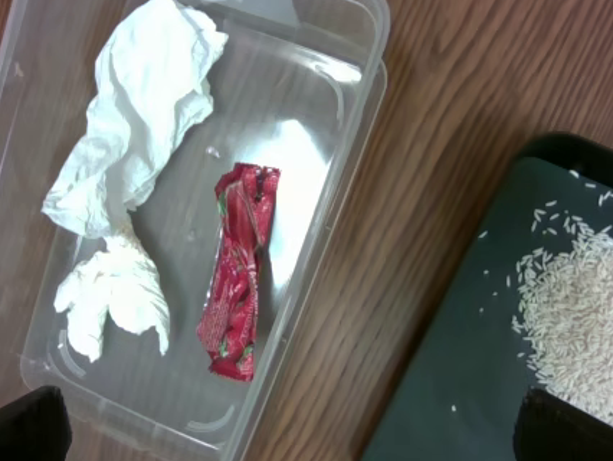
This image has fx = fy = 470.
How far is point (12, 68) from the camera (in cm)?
24.4
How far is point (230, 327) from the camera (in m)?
0.296
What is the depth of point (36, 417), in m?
0.084
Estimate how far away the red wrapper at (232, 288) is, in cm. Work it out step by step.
Actual size ≈ 13.5 cm
Edge pixels: (221, 375), (249, 165)
Apparent size = √((249 − 221)² + (375 − 165)²) = 212 px
Depth = focal length × actual size ÷ apparent size = 470 × 13.5 ÷ 212 = 29.9 cm
